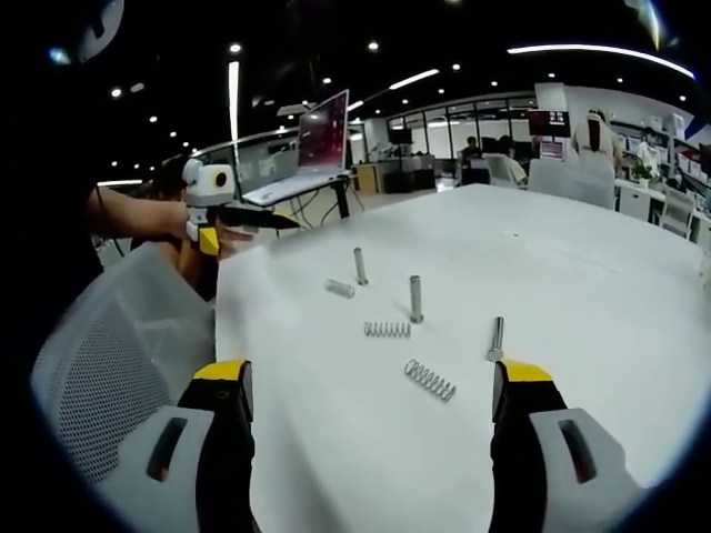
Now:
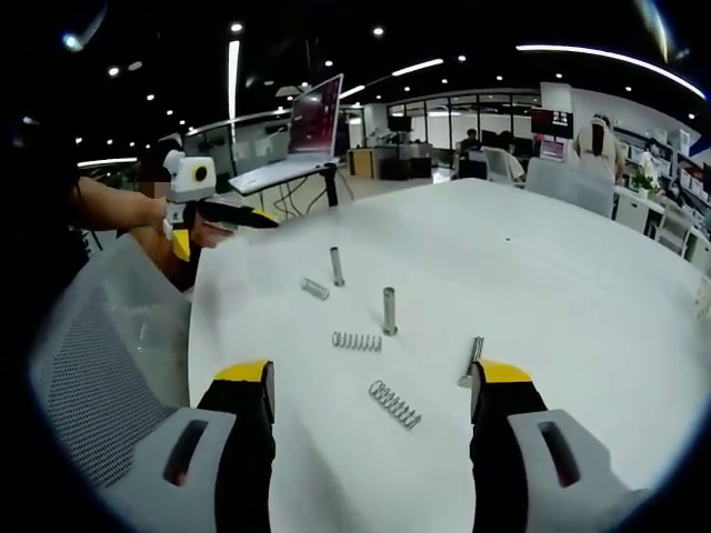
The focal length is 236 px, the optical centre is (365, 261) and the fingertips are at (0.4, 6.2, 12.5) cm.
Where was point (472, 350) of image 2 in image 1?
[495, 329]
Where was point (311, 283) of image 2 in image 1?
[336, 284]
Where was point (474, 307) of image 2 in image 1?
[492, 293]
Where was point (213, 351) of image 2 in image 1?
[243, 351]
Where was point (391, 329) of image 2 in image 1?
[418, 317]
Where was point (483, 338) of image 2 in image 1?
[503, 318]
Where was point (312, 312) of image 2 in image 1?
[339, 309]
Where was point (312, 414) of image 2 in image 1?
[349, 398]
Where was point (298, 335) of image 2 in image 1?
[328, 330]
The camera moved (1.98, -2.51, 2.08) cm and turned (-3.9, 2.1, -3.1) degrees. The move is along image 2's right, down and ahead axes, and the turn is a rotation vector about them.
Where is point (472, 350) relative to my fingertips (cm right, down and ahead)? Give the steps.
Same point in image 1: (495, 329)
Lens distortion: large, but it has little effect on this depth
Without the rotation = (495, 329) rotated by (3.9, -2.1, 3.1) degrees = (479, 317)
Parallax in y = 317 − 350 = -33 px
Pixels from centre = 317 − 261 = 56 px
Depth = (focal length × move down − pixels from centre × move ahead) ÷ parallax = (236 × (-2.51) − 56 × 2.08) ÷ (-33) = (-592.36 − 116.48) ÷ (-33) = -708.84 ÷ (-33) = 21.5 cm
Right of the camera ≈ 11.1 cm
Down from the camera ≈ 9.2 cm
From the fingertips = (right, down, depth) − fingertips = (11.1, 9.2, 21.5) − (0.4, 6.2, 12.5) = (10.7, 3.0, 9.0) cm
Would the fingertips close on that exact spot? no
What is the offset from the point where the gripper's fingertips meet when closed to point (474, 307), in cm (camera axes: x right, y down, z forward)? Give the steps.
Same point in image 1: (492, 293)
Lens distortion: large, but it has little effect on this depth
Without the rotation = (492, 293) rotated by (3.9, -2.1, 3.1) degrees = (479, 283)
Parallax in y = 283 − 307 = -24 px
Pixels from centre = 283 − 261 = 22 px
Depth = (focal length × move down − pixels from centre × move ahead) ÷ parallax = (236 × (-2.51) − 22 × 2.08) ÷ (-24) = (-592.36 − 45.76) ÷ (-24) = -638.12 ÷ (-24) = 26.6 cm
Right of the camera ≈ 13.5 cm
Down from the camera ≈ 5.6 cm
From the fingertips = (right, down, depth) − fingertips = (13.5, 5.6, 26.6) − (0.4, 6.2, 12.5) = (13.1, -0.6, 14.1) cm
Would the fingertips close on that exact spot? no
